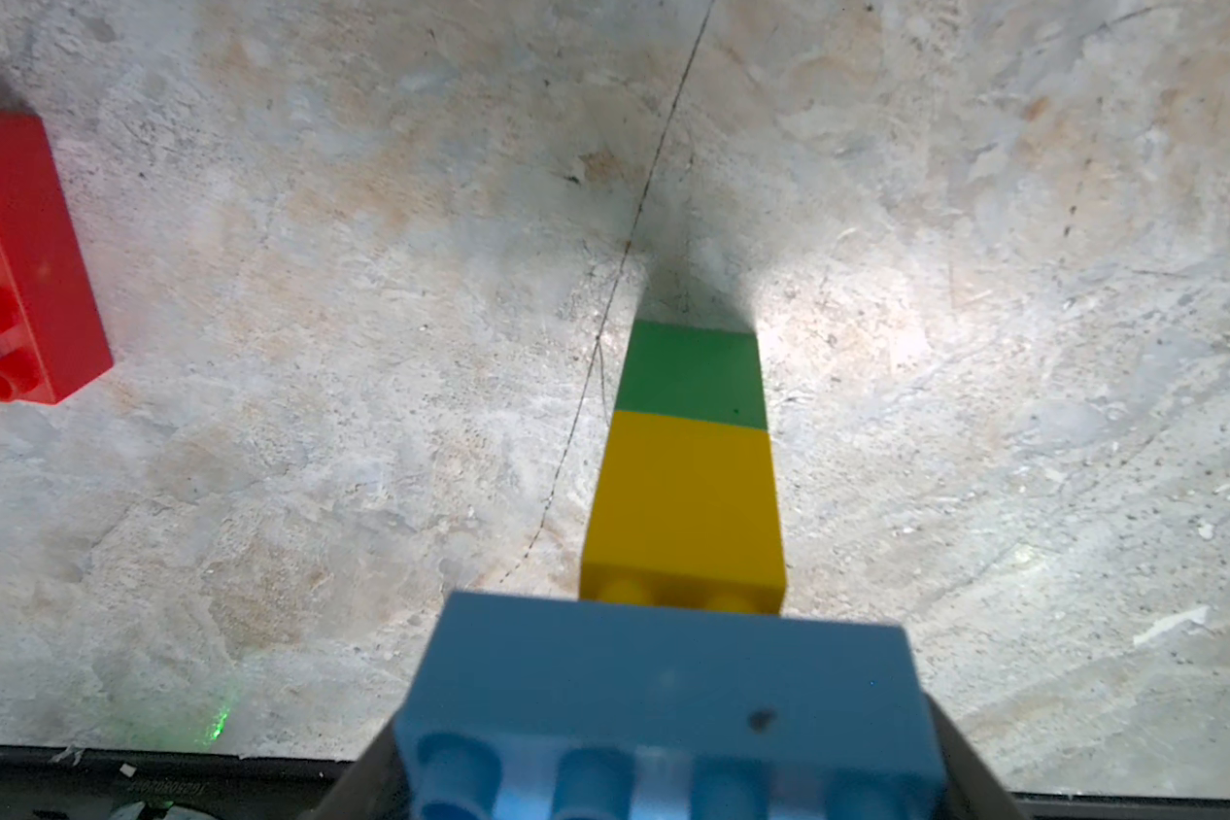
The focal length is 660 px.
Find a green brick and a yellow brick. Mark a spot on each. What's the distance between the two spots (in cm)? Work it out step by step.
Green brick: pixel (694, 370), depth ≈ 14.4 cm
Yellow brick: pixel (680, 503), depth ≈ 10.7 cm
Difference in the image plane ≈ 2.0 cm
Depth difference = 14.4 − 10.7 = 3.7 cm
Distance = √(difference in the image plane² + depth difference²) = √(2.0² + 3.7²) = 4.2 cm
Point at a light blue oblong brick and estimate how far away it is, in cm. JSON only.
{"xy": [666, 693], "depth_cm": 7.7}
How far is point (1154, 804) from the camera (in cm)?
23.9
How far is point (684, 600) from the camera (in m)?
0.10
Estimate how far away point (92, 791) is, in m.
0.26
